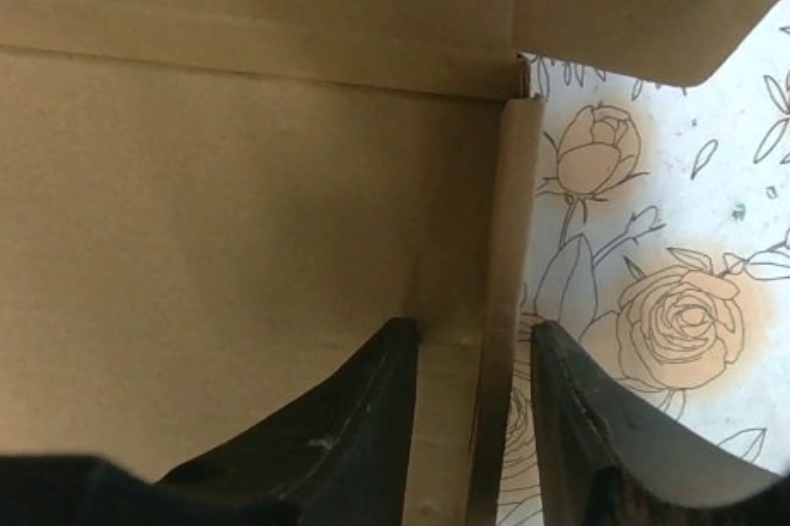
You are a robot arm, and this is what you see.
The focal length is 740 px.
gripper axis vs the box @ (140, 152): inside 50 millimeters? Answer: nope
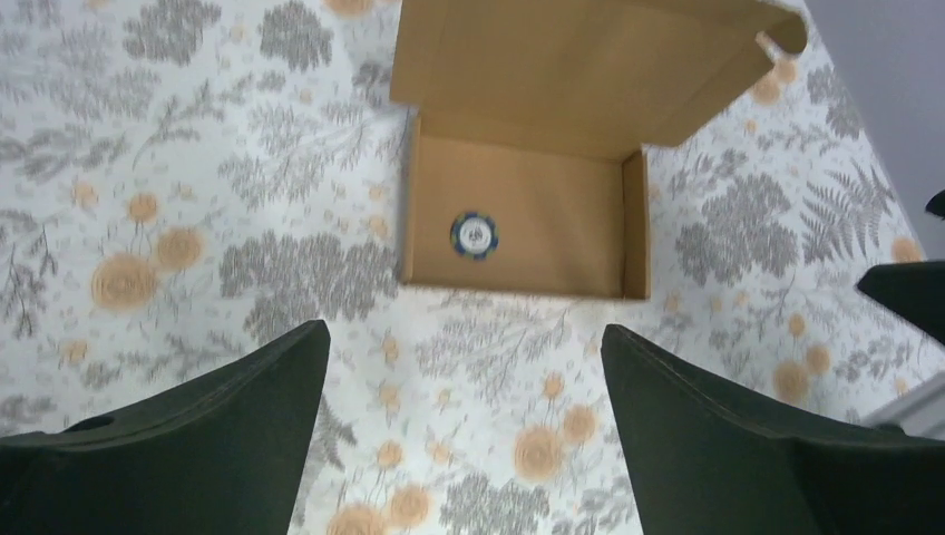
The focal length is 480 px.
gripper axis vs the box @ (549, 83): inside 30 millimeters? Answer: nope
